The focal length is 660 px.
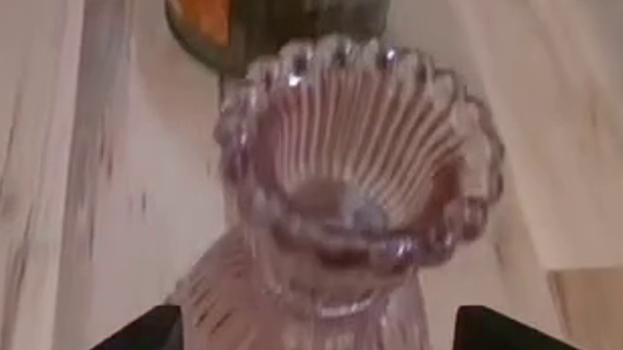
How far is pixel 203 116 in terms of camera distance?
0.200m

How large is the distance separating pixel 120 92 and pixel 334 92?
0.112 m

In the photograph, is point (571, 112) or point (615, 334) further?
point (571, 112)

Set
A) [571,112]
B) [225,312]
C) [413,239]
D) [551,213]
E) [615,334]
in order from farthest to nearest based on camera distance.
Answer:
[571,112], [551,213], [615,334], [225,312], [413,239]

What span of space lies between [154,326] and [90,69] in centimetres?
13.4

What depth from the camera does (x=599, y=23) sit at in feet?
0.816

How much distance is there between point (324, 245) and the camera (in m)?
0.094

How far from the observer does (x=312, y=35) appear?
0.196 metres

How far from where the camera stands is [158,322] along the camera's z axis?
9.5 cm

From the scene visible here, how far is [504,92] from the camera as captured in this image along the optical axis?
222 millimetres

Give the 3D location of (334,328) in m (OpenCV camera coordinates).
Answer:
(0.004, 0.029, 0.123)

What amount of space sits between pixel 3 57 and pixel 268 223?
0.148m

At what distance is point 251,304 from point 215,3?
0.100m

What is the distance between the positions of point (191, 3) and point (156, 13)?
0.107ft

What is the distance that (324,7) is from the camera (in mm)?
189

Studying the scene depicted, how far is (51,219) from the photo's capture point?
0.173m

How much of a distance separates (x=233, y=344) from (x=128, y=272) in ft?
0.168

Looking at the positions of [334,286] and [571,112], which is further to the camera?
[571,112]

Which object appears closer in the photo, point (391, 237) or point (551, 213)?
point (391, 237)

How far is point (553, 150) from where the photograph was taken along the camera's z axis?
21.0cm

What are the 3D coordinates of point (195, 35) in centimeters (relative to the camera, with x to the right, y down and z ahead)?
(-3.6, -4.3, 20.5)

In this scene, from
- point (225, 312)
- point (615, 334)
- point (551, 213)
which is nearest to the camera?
point (225, 312)

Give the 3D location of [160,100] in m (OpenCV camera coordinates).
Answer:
(-0.047, -0.023, 0.202)
